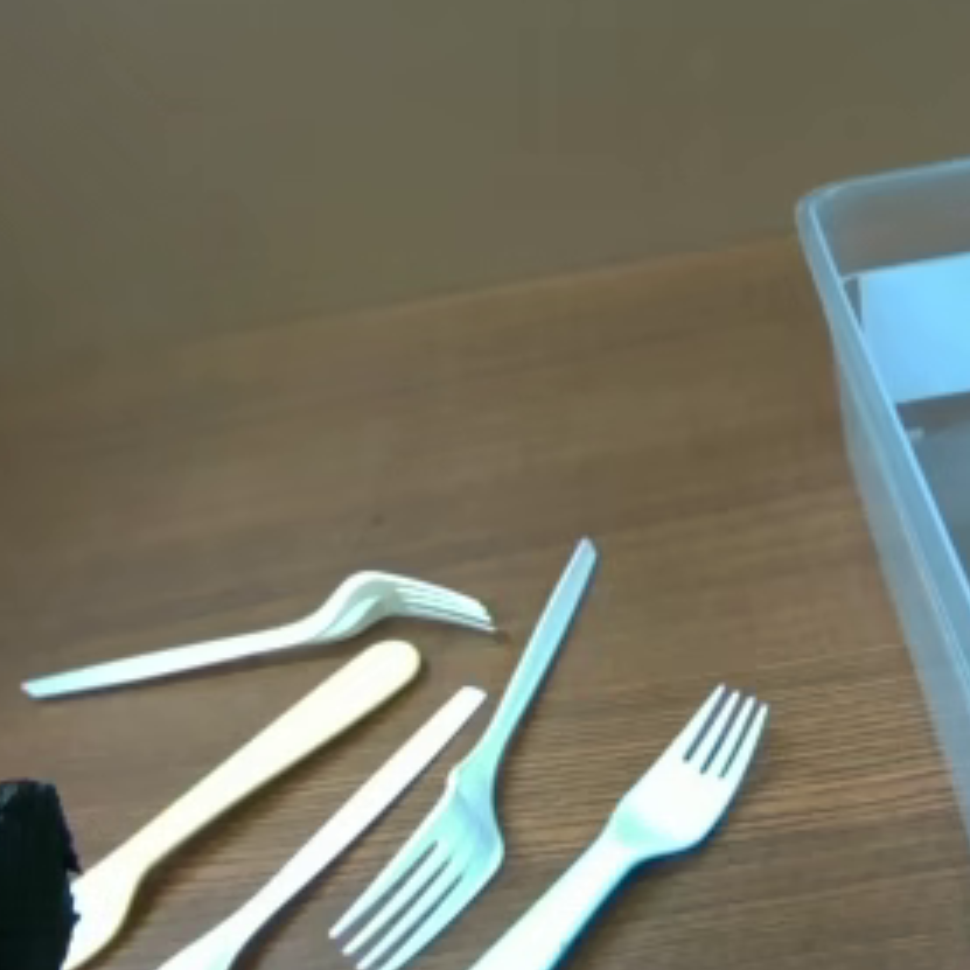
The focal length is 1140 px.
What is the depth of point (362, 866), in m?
0.307
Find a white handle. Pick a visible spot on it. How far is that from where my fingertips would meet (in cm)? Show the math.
Where the fingertips would meet: at (607, 840), depth ≈ 9.5 cm
White handle: at (379, 674), depth ≈ 36.7 cm
Forward = object depth - fingertip depth = 36.7 - 9.5 = 27.2 cm
Right of the fingertips ≈ -7.6 cm
Down from the fingertips ≈ 4.2 cm
Straight-line distance = √(forward² + right² + down²) = √(27.2² + (-7.6)² + 4.2²) = 28.6 cm
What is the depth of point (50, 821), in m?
0.094
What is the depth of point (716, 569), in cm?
38.6
